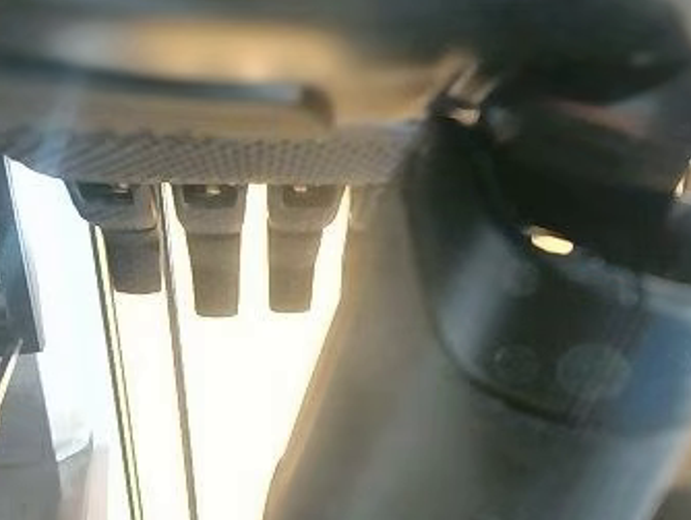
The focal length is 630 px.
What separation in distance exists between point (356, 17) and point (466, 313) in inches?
0.95

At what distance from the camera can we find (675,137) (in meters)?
0.057

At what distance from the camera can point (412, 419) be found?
53 mm

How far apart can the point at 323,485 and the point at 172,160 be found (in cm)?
4.3

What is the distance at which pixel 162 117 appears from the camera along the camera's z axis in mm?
63

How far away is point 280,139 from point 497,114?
0.025m

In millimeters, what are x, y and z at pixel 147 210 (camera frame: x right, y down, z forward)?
(-38, -9, 120)

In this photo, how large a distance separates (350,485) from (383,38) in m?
0.039

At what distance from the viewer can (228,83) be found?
2.22 inches

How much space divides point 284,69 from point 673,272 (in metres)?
0.036

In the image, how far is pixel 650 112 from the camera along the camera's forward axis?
5.7cm

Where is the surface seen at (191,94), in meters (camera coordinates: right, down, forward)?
(-0.014, -0.014, 0.058)

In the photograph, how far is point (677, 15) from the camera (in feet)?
0.174

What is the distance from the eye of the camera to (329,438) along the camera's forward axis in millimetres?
59

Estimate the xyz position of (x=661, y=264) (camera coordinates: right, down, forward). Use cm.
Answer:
(2.6, 0.1, 5.6)

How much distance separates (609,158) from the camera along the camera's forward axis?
57 mm

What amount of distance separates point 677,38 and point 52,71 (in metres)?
0.050

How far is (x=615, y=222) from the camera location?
0.057m
